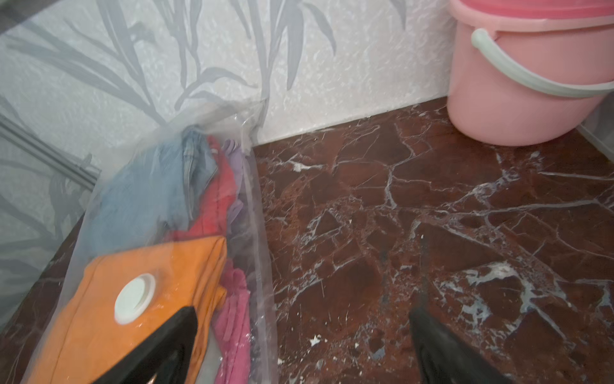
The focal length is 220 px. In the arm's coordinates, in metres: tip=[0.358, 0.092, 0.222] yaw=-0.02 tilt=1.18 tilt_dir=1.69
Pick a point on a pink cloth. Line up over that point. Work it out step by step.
Pink cloth: pixel (231, 328)
Where the gripper would land: (359, 360)
Gap right in the picture ≈ -0.161 m
Gap up in the picture ≈ 0.033 m
Picture right, in the arm's axes = (cos(yaw), sin(yaw)) = (cos(-0.02), sin(-0.02)) = (1.000, -0.020)
Picture up, in the arm's axes = (-sin(yaw), cos(yaw)) = (0.020, 1.000)
Move = gap right × picture right + gap up × picture up = -0.161 × (1.000, -0.020) + 0.033 × (0.020, 1.000) = (-0.160, 0.036) m
New position = tip + move = (0.358, 0.092) + (-0.160, 0.036) = (0.198, 0.128) m
Length of the move = √((-0.160)² + 0.036²) = 0.164 m
Lined up before moving (within 0.02 m)? 0.164 ≥ 0.02, so no
